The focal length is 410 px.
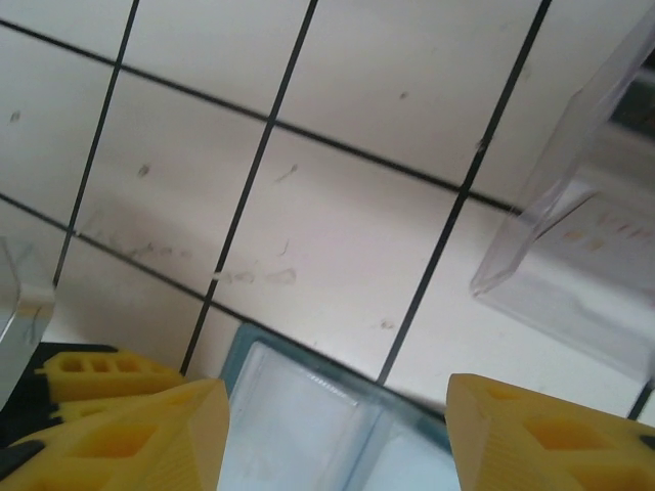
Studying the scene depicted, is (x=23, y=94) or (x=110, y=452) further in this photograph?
(x=23, y=94)

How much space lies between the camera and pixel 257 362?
206mm

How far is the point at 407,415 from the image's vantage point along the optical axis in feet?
0.61

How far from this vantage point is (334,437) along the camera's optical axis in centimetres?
19.2

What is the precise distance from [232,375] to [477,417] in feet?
0.53

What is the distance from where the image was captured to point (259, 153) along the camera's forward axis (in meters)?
0.21

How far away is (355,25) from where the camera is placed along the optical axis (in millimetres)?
189

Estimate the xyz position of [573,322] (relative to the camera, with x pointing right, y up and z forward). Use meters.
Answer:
(0.105, -0.031, 0.170)

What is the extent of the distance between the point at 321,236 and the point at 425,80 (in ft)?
0.28

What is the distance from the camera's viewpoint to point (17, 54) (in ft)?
0.80

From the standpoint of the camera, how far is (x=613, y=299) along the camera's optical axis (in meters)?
0.17

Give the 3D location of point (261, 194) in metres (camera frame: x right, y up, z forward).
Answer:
(-0.033, 0.028, 0.206)

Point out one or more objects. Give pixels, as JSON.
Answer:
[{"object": "clear tray", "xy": [573, 235]}]

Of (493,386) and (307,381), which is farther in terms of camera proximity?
(307,381)

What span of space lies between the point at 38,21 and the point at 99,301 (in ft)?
0.56

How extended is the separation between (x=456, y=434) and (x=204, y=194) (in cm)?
17.4

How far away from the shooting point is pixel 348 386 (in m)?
0.20
